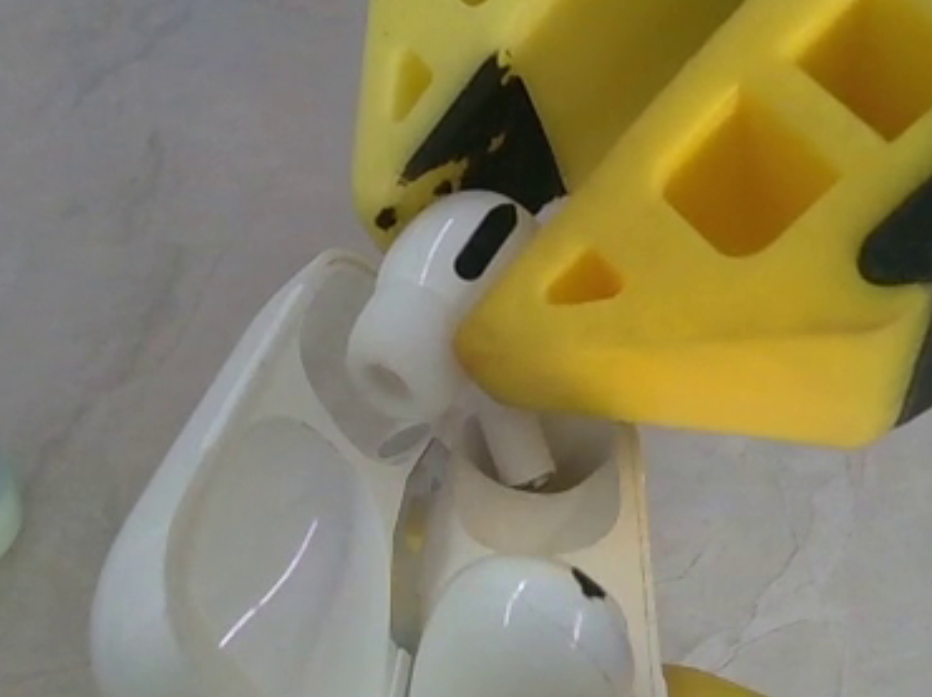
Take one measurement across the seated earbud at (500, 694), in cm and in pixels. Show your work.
Physical span ≈ 1.4 cm
Edges: (411, 694), (630, 694)
Apparent span = 630 − 411 = 219 px
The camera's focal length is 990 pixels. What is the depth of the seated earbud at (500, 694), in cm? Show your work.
Distance from the camera = focal length × physical span ÷ apparent span = 990 × 1.4 ÷ 219 = 6.3 cm
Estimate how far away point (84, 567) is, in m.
0.307
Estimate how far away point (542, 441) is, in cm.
9.2
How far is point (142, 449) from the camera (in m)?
0.346
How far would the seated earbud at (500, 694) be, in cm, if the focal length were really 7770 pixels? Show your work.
Distance from the camera = focal length × physical span ÷ apparent span = 7770 × 1.4 ÷ 219 = 49.7 cm
